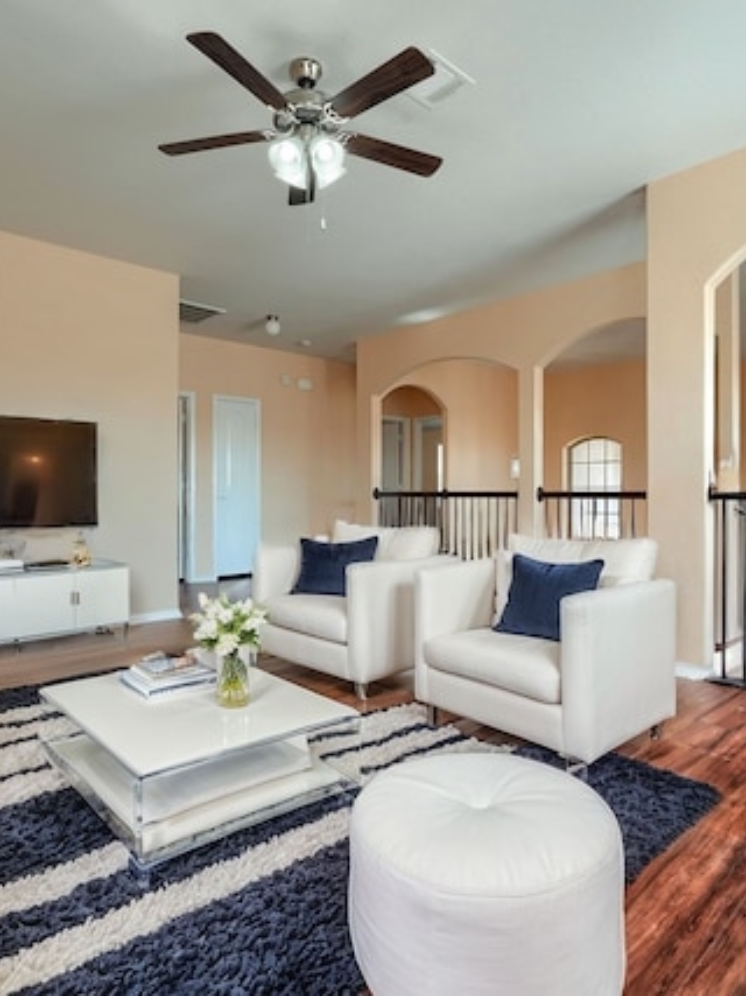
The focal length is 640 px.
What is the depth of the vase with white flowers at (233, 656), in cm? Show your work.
Edges: (246, 598), (224, 706)
Physical size ≈ 36.4 cm
Size in pixels = √((246 - 224)² + (706 - 598)²) = 110 px
Depth = focal length · physical size / size in pixels = 640 · 36.4 / 110 = 211.8 cm
